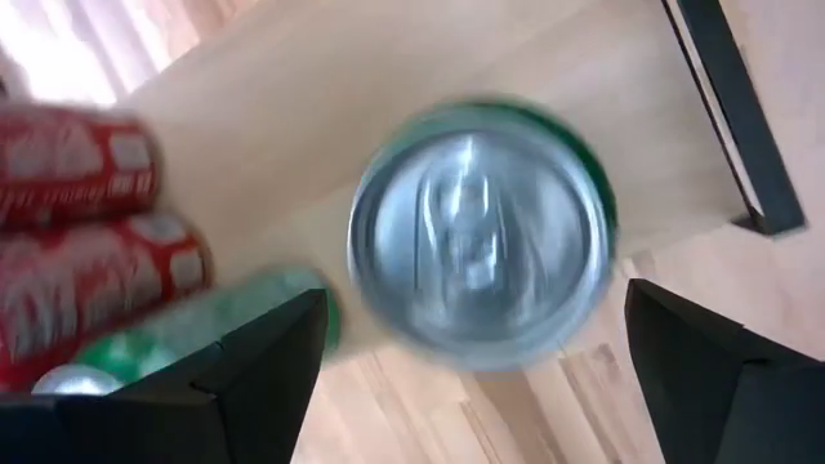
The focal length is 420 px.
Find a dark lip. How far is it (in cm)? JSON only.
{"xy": [735, 116], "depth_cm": 14.7}
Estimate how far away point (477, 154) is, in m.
0.087
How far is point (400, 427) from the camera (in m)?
0.404
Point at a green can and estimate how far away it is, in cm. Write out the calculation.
Position in the image: (480, 232)
Endpoints: (371, 160), (597, 302)
Span in the image = √((597 - 371)² + (302 - 160)²) = 267 px
Real span ≈ 5.8 cm
Depth = focal length × real span / span in the image = 420 × 5.8 / 267 = 9.1 cm
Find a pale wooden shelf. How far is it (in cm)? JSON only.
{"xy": [322, 89], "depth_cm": 21.7}
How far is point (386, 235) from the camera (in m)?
0.095
